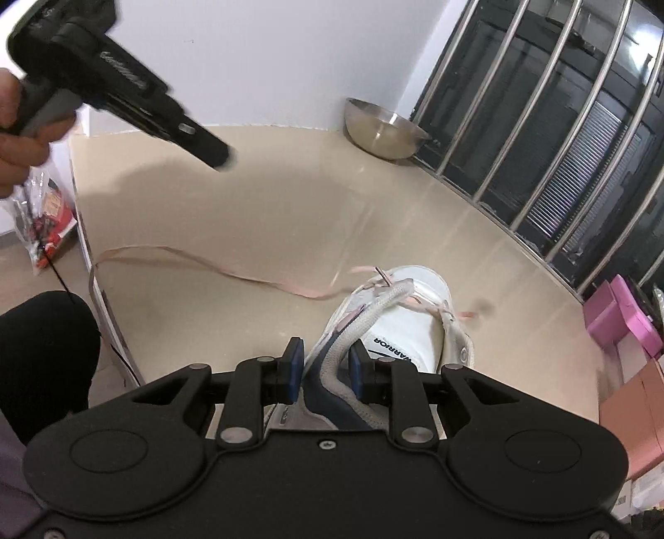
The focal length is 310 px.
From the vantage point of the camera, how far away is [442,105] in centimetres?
74.9

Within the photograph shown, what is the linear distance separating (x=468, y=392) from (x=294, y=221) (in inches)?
12.80

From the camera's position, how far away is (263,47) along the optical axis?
0.458m

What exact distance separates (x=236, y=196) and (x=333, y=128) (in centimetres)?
50.1

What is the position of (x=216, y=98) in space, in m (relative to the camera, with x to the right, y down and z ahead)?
(-0.199, -0.316, 0.481)

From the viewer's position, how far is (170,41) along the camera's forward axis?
336 millimetres

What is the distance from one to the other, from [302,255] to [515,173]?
673 millimetres

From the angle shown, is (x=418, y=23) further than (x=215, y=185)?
Yes

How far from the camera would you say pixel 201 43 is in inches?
14.84

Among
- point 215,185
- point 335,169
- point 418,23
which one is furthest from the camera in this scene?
point 418,23

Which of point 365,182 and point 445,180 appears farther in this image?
point 445,180

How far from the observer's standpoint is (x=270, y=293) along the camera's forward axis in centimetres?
27.4

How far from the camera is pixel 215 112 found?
0.501 m

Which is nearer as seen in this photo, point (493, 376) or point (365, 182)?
point (493, 376)

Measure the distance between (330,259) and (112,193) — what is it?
268 millimetres

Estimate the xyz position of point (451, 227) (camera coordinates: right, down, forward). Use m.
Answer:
(0.245, -0.085, 0.559)

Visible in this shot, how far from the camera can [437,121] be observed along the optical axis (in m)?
0.772

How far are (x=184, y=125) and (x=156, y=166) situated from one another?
30.6 centimetres

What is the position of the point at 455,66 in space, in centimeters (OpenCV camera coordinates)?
(36.9, -58.0, 67.8)

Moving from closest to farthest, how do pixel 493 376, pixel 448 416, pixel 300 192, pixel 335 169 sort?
1. pixel 448 416
2. pixel 493 376
3. pixel 300 192
4. pixel 335 169

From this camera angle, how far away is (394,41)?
652mm

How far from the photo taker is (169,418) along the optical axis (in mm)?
56

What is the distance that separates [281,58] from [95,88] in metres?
0.538
